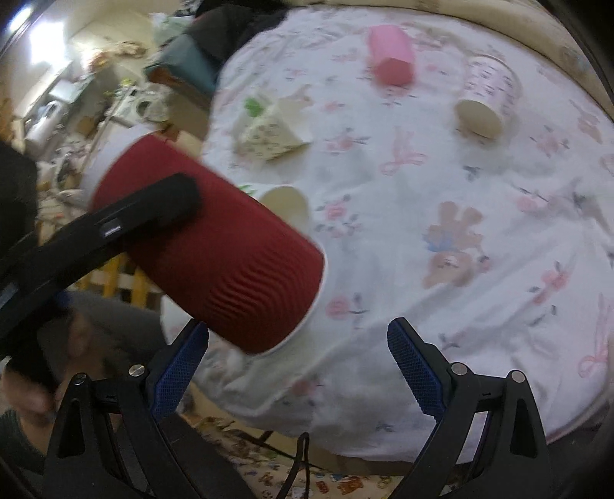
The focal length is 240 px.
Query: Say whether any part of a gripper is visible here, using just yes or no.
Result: Yes
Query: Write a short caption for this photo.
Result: Robot gripper above a patterned cloth with cups
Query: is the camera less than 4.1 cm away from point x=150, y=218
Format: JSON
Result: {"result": false}
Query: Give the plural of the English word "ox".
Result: Oxen
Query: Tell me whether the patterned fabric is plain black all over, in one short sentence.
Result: No, the fabric is pale with a printed pattern.
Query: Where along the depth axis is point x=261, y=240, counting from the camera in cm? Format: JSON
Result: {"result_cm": 10.2}
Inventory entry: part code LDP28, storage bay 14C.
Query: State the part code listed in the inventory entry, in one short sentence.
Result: The part code is LDP28.
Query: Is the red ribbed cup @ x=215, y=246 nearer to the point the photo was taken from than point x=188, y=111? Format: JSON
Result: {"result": true}
